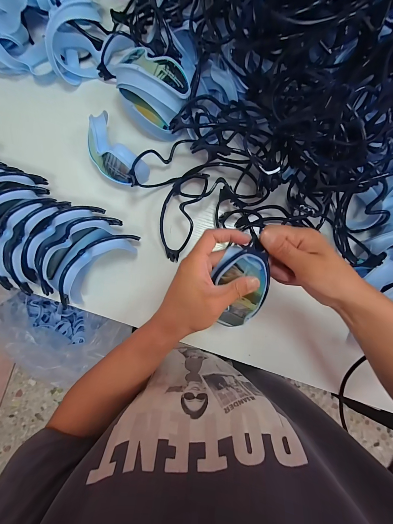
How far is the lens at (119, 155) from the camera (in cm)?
36.9
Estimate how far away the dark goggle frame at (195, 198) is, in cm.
37.0
